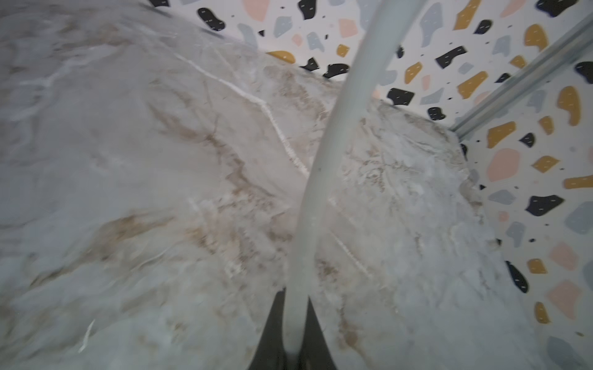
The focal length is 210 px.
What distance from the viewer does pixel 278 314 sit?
0.076m

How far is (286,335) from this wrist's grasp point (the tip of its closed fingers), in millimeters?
26

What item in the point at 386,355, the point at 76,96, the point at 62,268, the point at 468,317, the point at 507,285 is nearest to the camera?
the point at 62,268

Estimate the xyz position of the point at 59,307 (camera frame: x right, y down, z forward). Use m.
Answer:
(-0.170, 0.085, 0.151)

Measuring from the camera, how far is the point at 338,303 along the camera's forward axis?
21.2 centimetres

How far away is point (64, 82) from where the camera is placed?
0.232m

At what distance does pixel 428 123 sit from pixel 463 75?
0.309 feet

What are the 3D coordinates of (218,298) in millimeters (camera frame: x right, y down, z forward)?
(-65, 95, 183)

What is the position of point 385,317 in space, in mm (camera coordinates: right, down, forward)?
(99, 133, 221)

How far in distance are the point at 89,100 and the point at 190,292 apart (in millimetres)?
228

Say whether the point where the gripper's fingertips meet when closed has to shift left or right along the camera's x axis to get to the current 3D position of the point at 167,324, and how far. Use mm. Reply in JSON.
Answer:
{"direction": "left", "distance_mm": 100}

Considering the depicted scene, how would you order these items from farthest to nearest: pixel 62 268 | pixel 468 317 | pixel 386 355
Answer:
1. pixel 468 317
2. pixel 386 355
3. pixel 62 268

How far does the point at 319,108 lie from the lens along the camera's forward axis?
346mm

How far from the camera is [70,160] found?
7.77 inches

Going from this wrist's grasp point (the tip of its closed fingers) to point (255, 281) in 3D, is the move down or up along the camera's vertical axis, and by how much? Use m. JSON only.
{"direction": "down", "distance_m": 0.037}

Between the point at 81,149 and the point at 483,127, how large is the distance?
2.187 ft

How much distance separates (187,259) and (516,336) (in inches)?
15.74

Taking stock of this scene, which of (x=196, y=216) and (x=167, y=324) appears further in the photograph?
(x=196, y=216)

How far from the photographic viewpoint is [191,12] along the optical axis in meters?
0.364

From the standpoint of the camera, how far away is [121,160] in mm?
212

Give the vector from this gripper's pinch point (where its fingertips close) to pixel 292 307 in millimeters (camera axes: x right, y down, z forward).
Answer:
(-1, -12, -25)

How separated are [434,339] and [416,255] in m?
0.084

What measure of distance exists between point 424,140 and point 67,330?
0.516 m

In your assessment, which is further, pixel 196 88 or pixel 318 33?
pixel 318 33

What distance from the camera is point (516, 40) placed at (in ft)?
1.130

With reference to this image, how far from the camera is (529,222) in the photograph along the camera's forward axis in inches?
13.40

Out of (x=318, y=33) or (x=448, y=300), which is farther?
(x=318, y=33)
